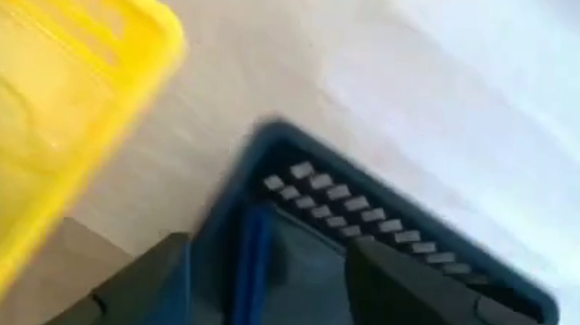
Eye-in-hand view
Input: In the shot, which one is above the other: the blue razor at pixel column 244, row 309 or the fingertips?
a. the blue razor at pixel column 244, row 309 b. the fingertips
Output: b. the fingertips
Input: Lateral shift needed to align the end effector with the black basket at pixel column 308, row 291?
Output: Right by 2.0 centimeters
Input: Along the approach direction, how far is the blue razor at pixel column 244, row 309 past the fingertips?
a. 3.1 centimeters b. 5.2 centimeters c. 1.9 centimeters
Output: b. 5.2 centimeters
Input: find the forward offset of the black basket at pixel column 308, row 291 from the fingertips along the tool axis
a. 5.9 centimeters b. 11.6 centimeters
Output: a. 5.9 centimeters
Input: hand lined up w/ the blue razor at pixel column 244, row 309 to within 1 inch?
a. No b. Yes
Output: a. No
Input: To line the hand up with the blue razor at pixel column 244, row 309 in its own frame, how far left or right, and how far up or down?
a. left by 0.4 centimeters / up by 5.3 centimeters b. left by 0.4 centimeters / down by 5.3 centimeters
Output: b. left by 0.4 centimeters / down by 5.3 centimeters
